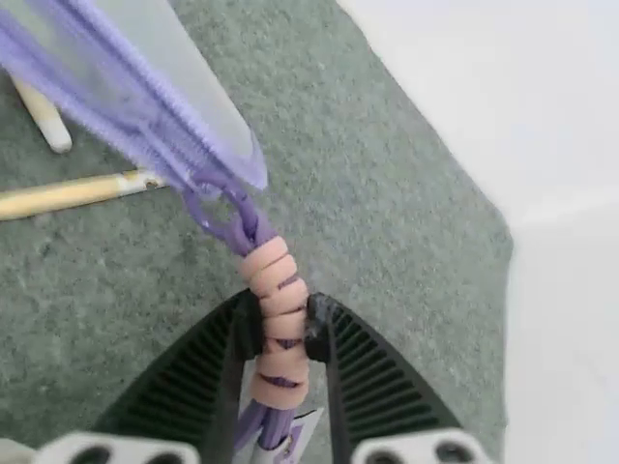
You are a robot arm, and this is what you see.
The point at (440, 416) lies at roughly 8.6 cm from the camera.
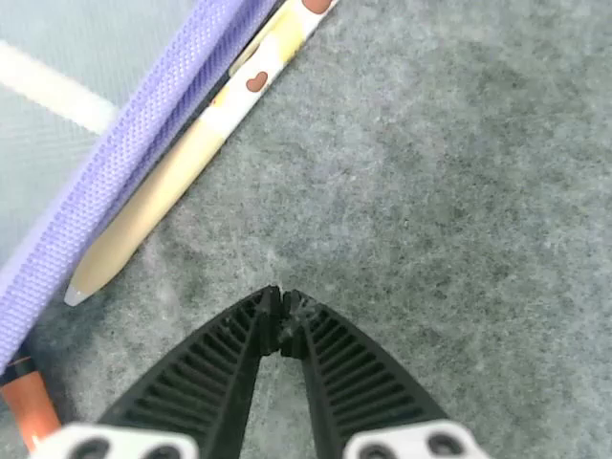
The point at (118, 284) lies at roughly 13.5 cm from the camera.
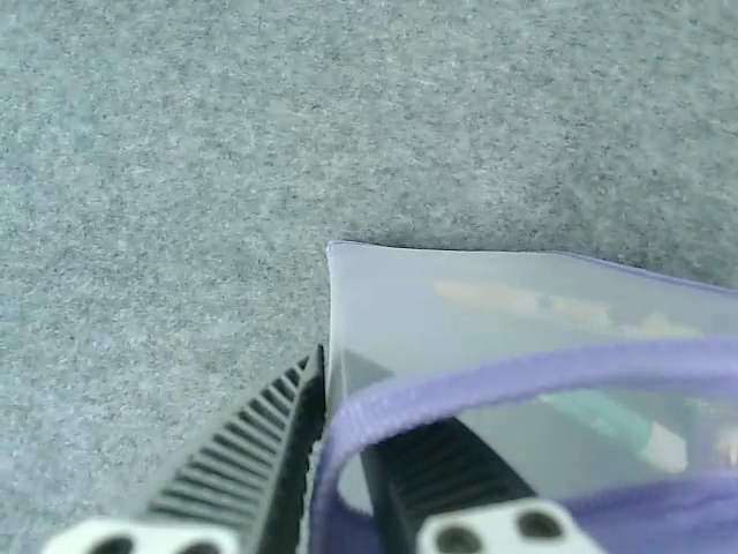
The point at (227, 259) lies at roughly 30.0 cm from the camera.
